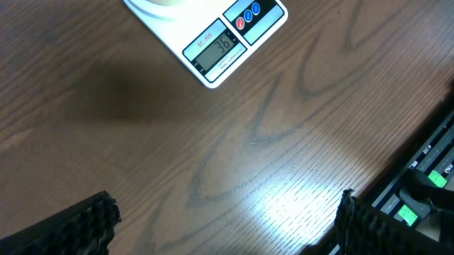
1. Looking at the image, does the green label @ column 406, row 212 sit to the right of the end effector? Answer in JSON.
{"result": true}
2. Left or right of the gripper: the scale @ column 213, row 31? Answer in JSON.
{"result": "left"}
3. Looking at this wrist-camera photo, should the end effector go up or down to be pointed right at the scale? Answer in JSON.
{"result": "up"}
